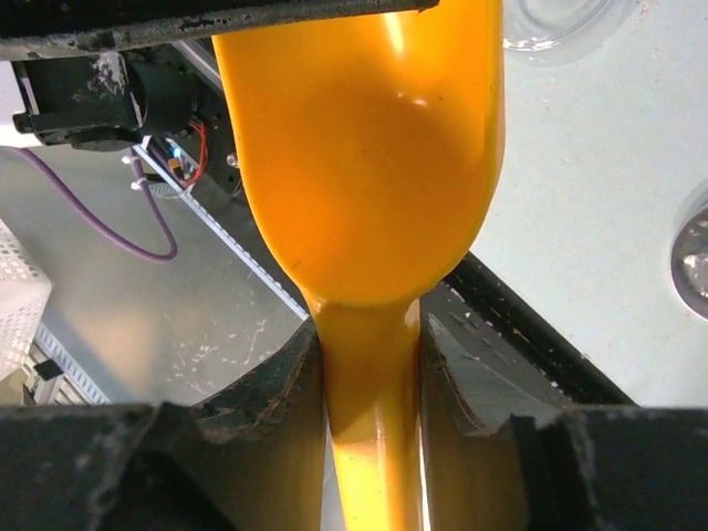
Which object lies further away from the lens, the spot at pixel [459, 316] or the spot at pixel [47, 273]? Answer in a sentence. Of the spot at pixel [459, 316] and the spot at pixel [47, 273], the more remote from the camera is the spot at pixel [47, 273].
Is the spot at pixel [645, 221] more remote from the camera than the spot at pixel [377, 29]? Reply YES or NO. YES
Which is the far one, the spot at pixel [516, 367] or the spot at pixel [664, 222]? Answer in a sentence. Depth comparison of the spot at pixel [516, 367] and the spot at pixel [664, 222]: the farther is the spot at pixel [516, 367].
The spot at pixel [377, 29] from the spot at pixel [47, 273], distance? Measure in millimetres. No need to be exact. Answer in a sentence. From the spot at pixel [377, 29] to the spot at pixel [47, 273] it is 691 mm.
How far does the camera sit from the spot at pixel [564, 503]? Measure in millimetres. No need to be exact. Answer in a sentence. Looking through the camera, the spot at pixel [564, 503] is about 40 mm away.
The spot at pixel [664, 222] and the spot at pixel [564, 503]: distance? Measure in millimetres. No need to be exact. Answer in a sentence. The actual distance between the spot at pixel [664, 222] and the spot at pixel [564, 503] is close to 320 mm.
What distance separates the spot at pixel [516, 367] from the spot at pixel [645, 221]? Measure in millimetres. No need to be exact. Answer in a sentence. Measured in 3D, the distance from the spot at pixel [516, 367] to the spot at pixel [645, 221] is 142 mm.
